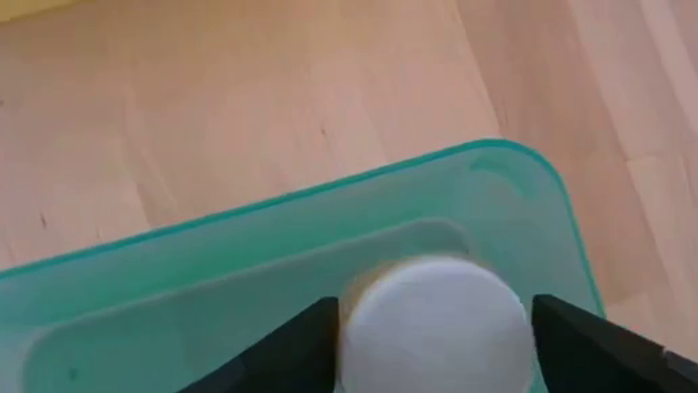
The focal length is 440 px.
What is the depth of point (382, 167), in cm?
16.7
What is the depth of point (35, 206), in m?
0.157
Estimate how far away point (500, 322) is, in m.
0.094
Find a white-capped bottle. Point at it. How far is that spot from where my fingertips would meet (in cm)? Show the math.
Where the fingertips would meet: at (443, 319), depth ≈ 10.9 cm
White-capped bottle: at (433, 355), depth ≈ 9.3 cm
Ahead = object depth − fingertip depth = 9.3 − 10.9 = -1.6 cm
Right of the fingertips ≈ -0.3 cm
Down from the fingertips ≈ 0.5 cm
Straight-line distance = √(ahead² + right² + down²) = √((-1.6)² + (-0.3)² + 0.5²) = 1.7 cm
